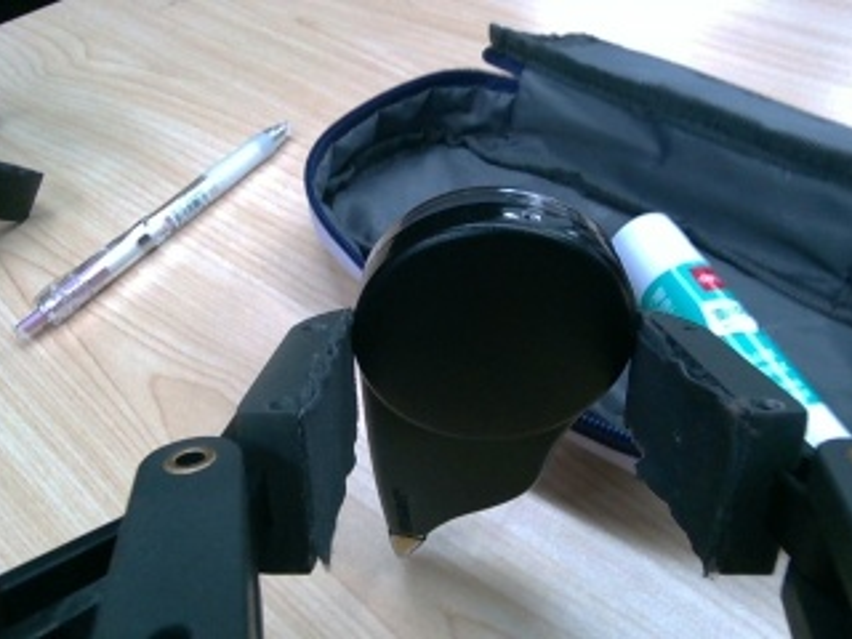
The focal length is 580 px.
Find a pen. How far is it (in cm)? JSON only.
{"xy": [75, 286], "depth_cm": 21.8}
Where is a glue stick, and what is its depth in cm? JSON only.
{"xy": [680, 288], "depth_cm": 18.1}
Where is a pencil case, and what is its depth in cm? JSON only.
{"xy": [840, 227], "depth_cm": 19.3}
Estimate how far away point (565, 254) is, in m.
0.09
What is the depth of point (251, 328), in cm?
21.5
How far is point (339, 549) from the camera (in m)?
0.16
